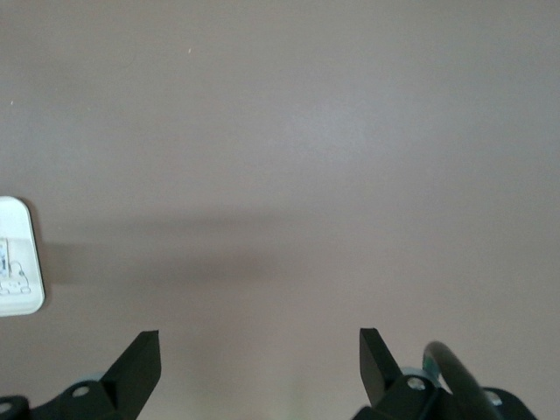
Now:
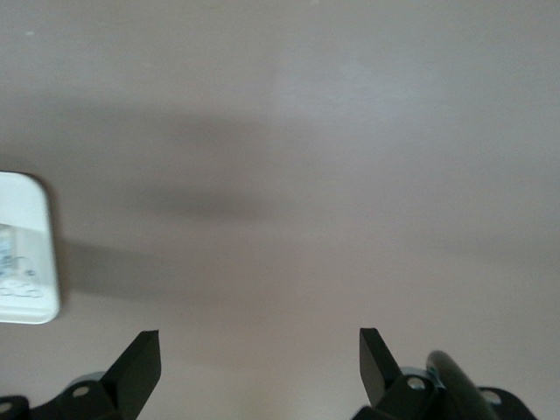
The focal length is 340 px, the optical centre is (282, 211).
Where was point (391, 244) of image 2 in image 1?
[280, 206]
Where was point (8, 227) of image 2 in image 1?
[3, 240]
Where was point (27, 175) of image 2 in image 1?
[14, 197]
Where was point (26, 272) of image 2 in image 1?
[18, 273]
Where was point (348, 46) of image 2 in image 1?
[216, 74]
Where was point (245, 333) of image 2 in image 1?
[187, 298]
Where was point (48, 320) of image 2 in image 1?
[34, 311]
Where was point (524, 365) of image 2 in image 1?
[414, 290]
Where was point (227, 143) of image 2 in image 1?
[149, 152]
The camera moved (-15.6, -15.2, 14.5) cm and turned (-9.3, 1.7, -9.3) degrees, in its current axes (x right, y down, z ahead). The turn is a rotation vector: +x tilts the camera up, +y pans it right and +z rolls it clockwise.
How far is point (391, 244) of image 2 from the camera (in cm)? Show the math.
In image 1: (280, 206)
Lens distortion: small
With the camera's turn undone = (280, 206) rotated by (9.3, -1.7, 9.3) degrees = (275, 149)
Disparity in x = 275 - 391 = -116 px
Pixels from centre = 275 - 282 = -7 px
Depth = (focal length · move right - pixels from centre · move ahead) / disparity = (340 · (-15.6) - (-7) · 14.5) / (-116) = (-5304 - (-101.5)) / (-116) = -5202.5 / (-116) = 44.8 cm
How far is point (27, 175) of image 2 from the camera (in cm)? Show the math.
In image 1: (14, 197)
Lens distortion: small
With the camera's turn undone = (14, 197) rotated by (9.3, -1.7, 9.3) degrees = (-1, 93)
Disparity in y = 93 - 175 = -82 px
Pixels from centre = 93 - 211 = -118 px
Depth = (focal length · move down - pixels from centre · move ahead) / disparity = (340 · (-15.2) - (-118) · 14.5) / (-82) = (-5168 - (-1711)) / (-82) = -3457 / (-82) = 42.2 cm
